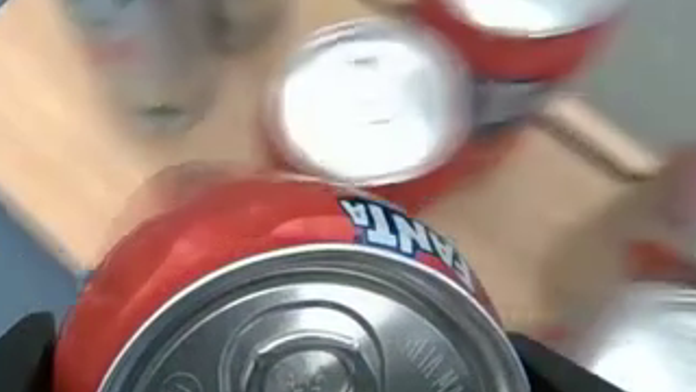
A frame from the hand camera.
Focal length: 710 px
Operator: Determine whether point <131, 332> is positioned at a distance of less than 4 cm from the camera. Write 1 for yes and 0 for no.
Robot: 0
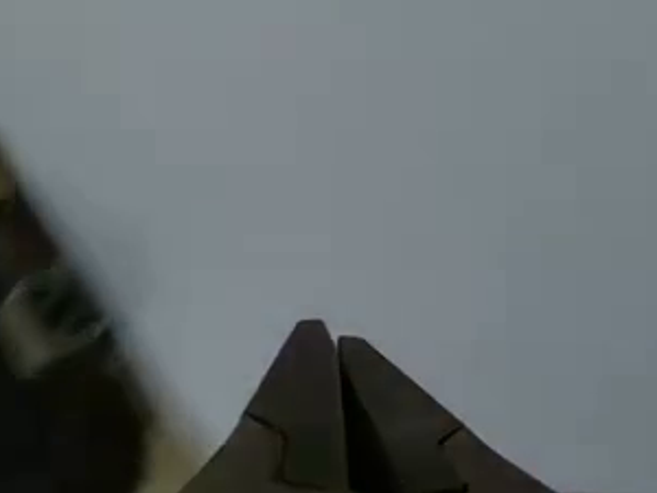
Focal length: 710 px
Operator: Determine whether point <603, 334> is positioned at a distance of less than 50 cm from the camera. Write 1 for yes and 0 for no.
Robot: 1
